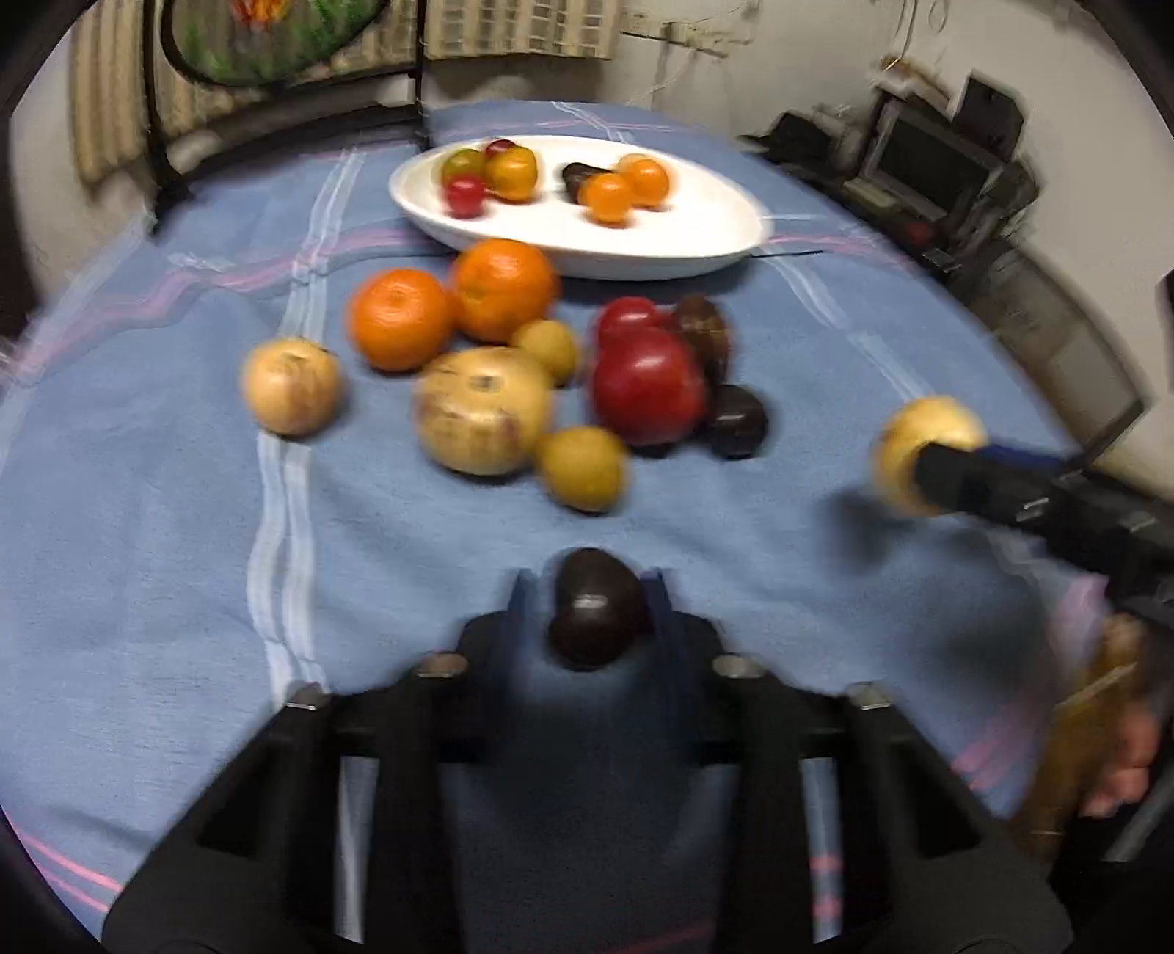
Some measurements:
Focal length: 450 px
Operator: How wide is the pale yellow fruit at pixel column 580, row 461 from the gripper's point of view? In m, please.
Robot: To fit around the pale yellow fruit at pixel column 580, row 461, the fingers should spread 0.026 metres.
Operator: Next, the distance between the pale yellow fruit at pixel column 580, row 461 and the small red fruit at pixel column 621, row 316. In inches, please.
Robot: From the pale yellow fruit at pixel column 580, row 461 to the small red fruit at pixel column 621, row 316 it is 2.9 inches.
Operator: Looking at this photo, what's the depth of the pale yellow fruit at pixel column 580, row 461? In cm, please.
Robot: The distance between the lens and the pale yellow fruit at pixel column 580, row 461 is 13.2 centimetres.
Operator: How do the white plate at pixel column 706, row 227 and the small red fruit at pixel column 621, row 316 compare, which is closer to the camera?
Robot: When the white plate at pixel column 706, row 227 and the small red fruit at pixel column 621, row 316 are compared by distance to the camera, the closer is the small red fruit.
